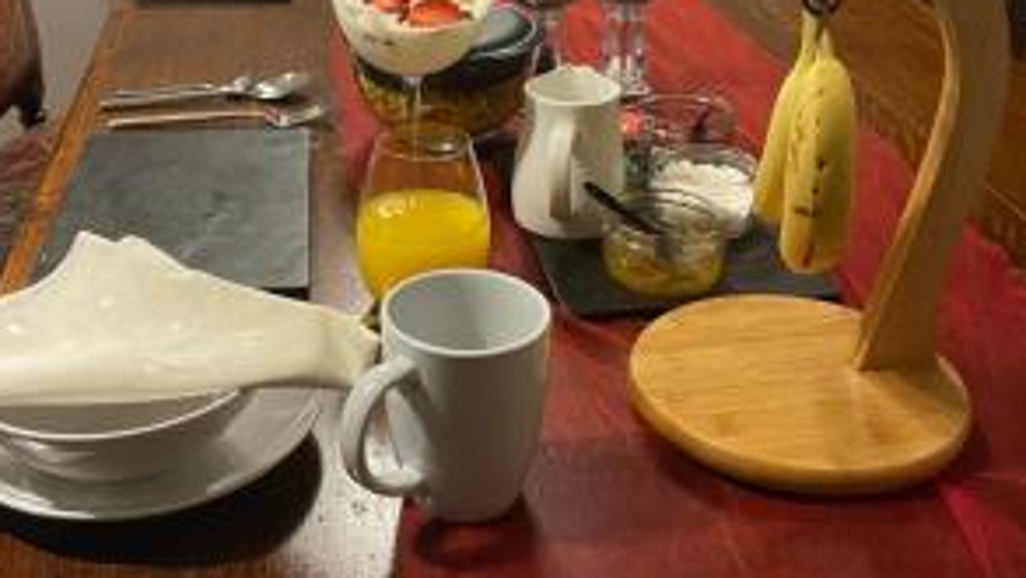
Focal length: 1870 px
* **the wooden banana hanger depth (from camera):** 103.4cm
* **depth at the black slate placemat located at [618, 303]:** 111.2cm
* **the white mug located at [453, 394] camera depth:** 88.9cm
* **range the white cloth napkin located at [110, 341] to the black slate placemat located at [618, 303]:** 31.3cm
